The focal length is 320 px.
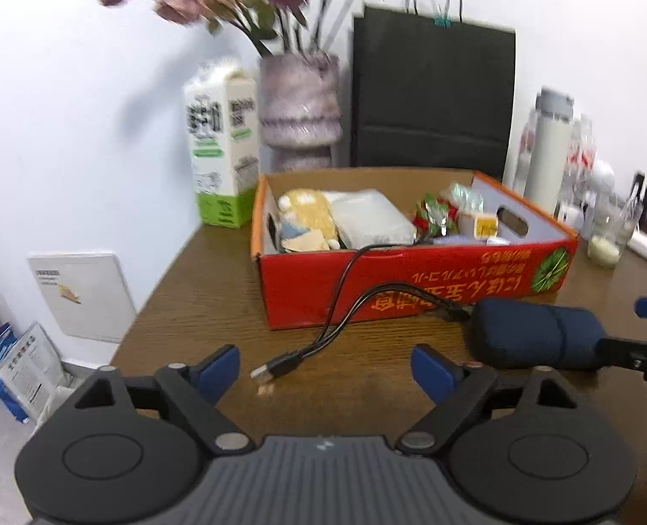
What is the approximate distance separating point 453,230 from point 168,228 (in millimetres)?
587

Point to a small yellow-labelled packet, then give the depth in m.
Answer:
(484, 228), 0.369 m

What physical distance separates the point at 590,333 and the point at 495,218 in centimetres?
20.6

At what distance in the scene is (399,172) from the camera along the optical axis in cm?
43.3

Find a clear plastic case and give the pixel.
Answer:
(369, 217)

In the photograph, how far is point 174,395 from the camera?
0.244 feet

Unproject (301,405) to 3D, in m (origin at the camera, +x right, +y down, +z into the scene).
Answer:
(-0.014, 0.095, 0.196)

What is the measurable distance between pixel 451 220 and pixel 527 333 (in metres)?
0.21

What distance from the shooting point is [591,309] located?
0.27 meters

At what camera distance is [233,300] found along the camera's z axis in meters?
0.29

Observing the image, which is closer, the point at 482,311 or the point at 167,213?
the point at 482,311

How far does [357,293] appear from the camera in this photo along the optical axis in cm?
24.5

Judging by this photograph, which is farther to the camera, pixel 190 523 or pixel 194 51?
pixel 194 51

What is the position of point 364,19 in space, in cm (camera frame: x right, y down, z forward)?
(5.8, -35.5, 36.3)

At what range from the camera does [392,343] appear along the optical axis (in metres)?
0.24

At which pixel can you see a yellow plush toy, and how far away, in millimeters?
[307,211], 341 millimeters

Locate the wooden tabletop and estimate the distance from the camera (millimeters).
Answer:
(194, 300), 293 millimeters

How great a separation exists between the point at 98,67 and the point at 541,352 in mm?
859

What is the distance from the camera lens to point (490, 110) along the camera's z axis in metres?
0.41

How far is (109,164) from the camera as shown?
57.4 cm

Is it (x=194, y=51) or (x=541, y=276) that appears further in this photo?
(x=194, y=51)
